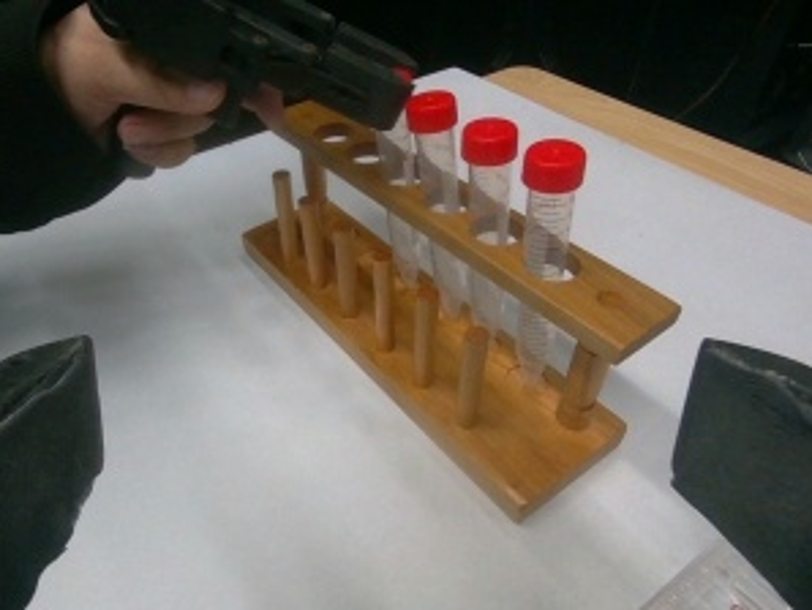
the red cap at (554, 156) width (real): 0.8 in
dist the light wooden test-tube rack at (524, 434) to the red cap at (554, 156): 4.8 in
